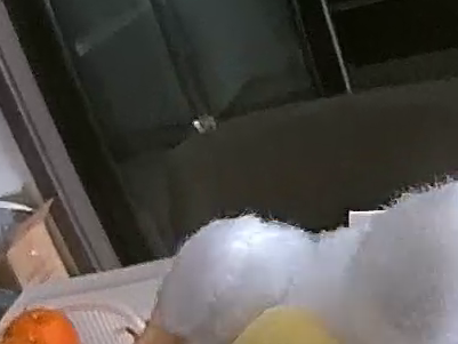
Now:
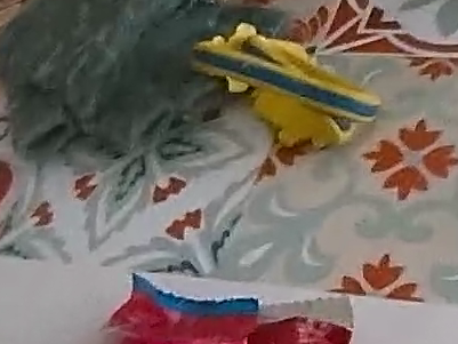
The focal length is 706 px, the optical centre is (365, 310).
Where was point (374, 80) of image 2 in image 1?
out of view
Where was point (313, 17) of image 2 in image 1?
out of view
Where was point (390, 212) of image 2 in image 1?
out of view
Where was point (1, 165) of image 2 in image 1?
out of view
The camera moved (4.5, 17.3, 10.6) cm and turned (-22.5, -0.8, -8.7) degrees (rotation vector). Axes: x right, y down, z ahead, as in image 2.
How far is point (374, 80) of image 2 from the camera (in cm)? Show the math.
Match in image 1: out of view, so can't triangulate
Depth ≈ 22.9 cm
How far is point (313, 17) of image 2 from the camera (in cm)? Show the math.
Match in image 1: out of view, so can't triangulate
Depth ≈ 25.5 cm
